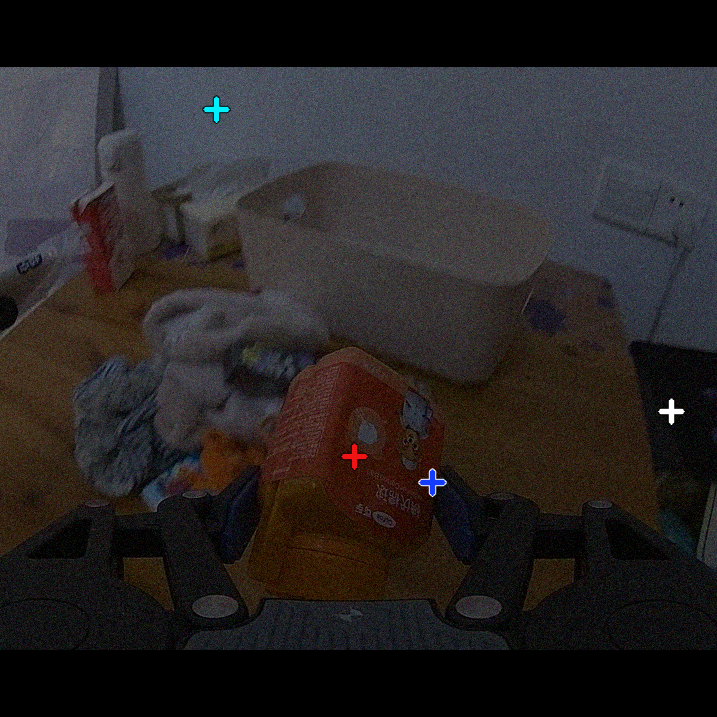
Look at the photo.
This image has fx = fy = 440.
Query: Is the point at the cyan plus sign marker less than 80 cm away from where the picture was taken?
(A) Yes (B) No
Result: A
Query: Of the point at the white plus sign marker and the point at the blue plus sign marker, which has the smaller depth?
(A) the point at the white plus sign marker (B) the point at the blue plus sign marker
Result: B
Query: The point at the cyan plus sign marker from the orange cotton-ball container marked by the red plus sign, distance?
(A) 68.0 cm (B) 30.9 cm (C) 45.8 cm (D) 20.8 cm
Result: A
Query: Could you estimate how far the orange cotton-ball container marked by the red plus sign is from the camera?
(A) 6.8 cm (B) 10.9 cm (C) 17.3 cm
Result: B
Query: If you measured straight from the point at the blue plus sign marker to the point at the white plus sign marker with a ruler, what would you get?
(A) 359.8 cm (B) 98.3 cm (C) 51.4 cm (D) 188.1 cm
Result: C
